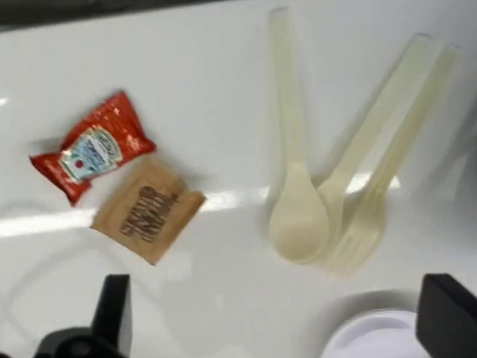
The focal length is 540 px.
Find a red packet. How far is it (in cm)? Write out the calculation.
Location: (122, 128)
Endpoints: (49, 178), (138, 119)
Size in the image = sqrt((138 - 49)^2 + (178 - 119)^2) = 107 px
Real size: about 6.2 cm
Distance = focal length * real size / size in the image = 540 * 6.2 / 107 = 31.3 cm
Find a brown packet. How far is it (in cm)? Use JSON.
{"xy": [147, 213], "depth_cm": 33.2}
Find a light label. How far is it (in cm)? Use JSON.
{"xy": [91, 153], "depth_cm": 31.3}
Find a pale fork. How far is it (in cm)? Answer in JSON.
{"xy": [360, 238], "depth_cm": 33.7}
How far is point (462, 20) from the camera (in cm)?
29.6
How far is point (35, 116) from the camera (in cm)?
31.3
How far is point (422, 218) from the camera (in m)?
0.344
